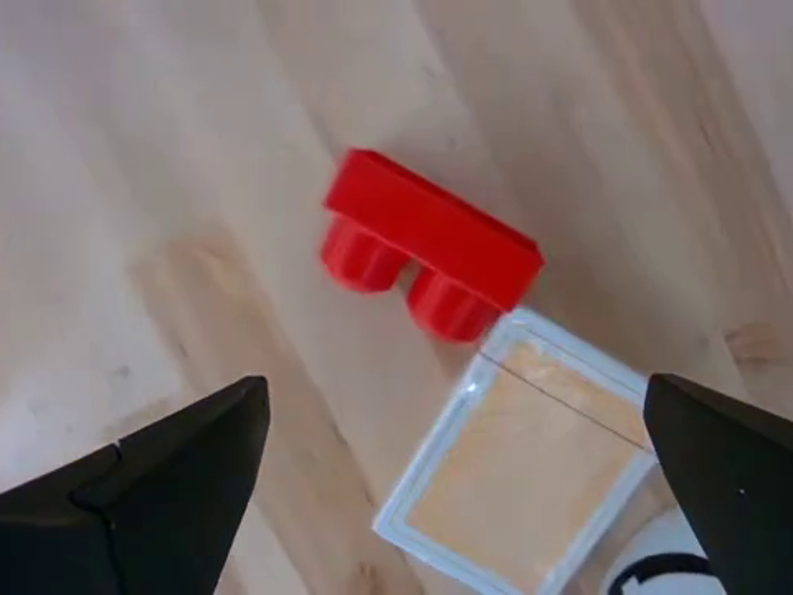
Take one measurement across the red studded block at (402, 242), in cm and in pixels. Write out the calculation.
True size ≈ 6.2 cm
Endpoints: (326, 200), (515, 305)
Apparent size = √((515 - 326)² + (305 - 200)²) = 216 px
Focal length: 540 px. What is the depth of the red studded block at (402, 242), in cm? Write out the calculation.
Distance from the camera = focal length × true size / apparent size = 540 × 6.2 / 216 = 15.5 cm
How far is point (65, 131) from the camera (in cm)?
18.6
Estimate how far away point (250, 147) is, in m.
0.183
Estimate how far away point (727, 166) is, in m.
0.172
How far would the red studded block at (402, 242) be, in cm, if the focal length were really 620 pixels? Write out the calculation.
Distance from the camera = focal length × true size / apparent size = 620 × 6.2 / 216 = 17.8 cm
